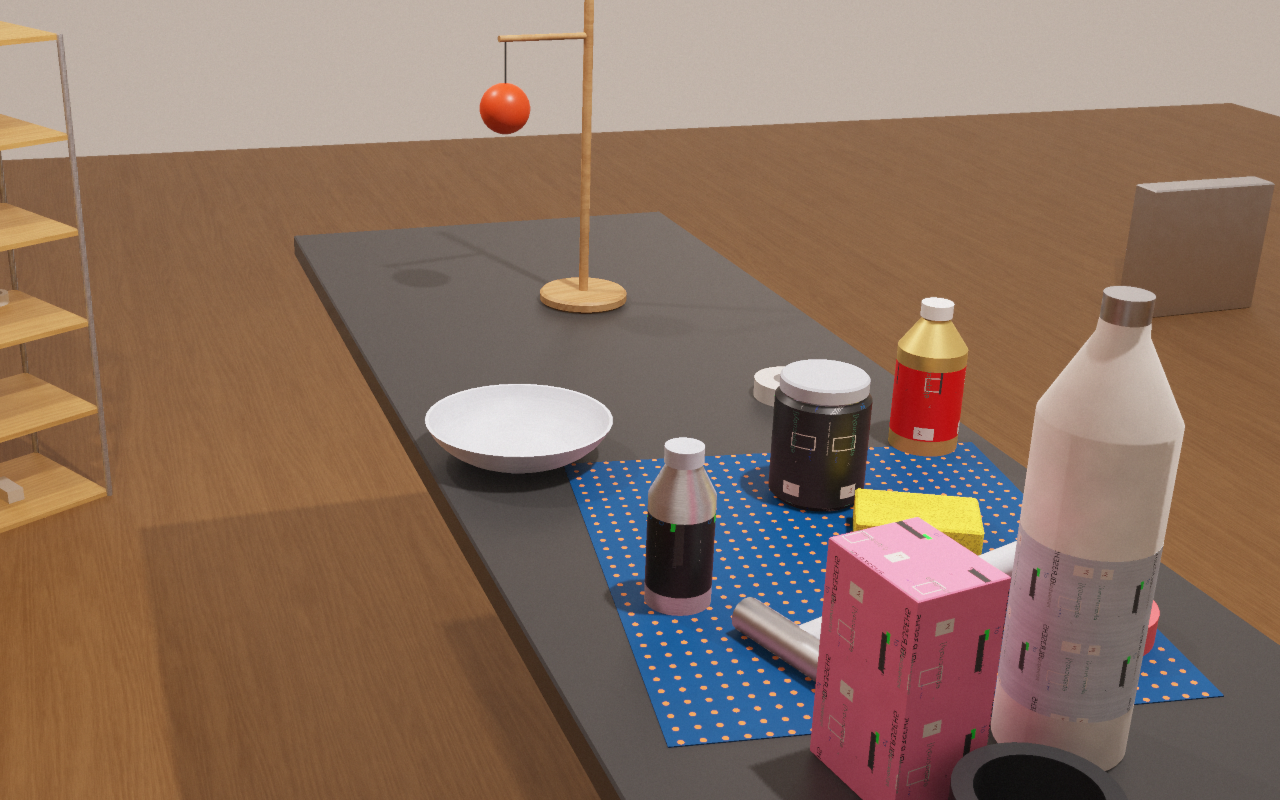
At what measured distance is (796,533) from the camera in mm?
1276

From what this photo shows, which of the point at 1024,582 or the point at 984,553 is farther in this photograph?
the point at 984,553

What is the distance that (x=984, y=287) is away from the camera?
4180mm

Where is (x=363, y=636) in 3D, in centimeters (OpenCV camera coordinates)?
(-43.4, 37.2, 237.4)

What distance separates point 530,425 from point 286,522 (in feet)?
4.575

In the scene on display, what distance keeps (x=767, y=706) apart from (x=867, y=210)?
4.020 meters

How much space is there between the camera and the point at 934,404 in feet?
4.641

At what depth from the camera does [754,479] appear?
137.4cm

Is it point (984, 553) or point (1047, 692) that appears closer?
point (1047, 692)

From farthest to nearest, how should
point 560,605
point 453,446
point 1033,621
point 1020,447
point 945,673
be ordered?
point 1020,447 → point 453,446 → point 560,605 → point 1033,621 → point 945,673

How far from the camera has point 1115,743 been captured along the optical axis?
973 millimetres

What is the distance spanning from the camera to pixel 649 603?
115.2 centimetres

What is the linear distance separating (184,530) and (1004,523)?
178.3 centimetres

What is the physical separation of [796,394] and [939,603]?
1.434 ft

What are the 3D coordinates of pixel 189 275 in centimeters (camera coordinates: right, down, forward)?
(-120.5, -33.3, 404.2)

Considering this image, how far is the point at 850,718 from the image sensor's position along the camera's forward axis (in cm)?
93.8

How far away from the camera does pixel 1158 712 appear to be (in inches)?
41.13
